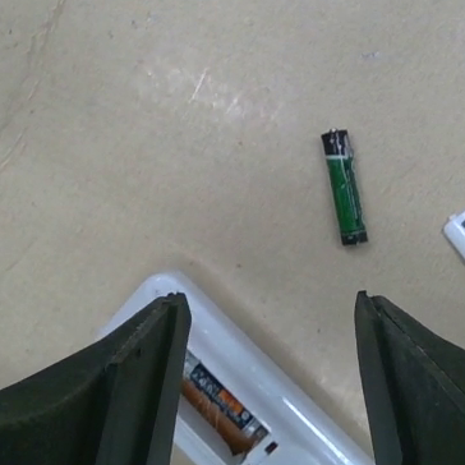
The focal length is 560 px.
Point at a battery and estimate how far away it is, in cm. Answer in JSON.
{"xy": [337, 143], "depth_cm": 20.3}
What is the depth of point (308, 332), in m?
0.217
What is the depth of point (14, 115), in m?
0.239
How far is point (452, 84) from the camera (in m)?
0.204
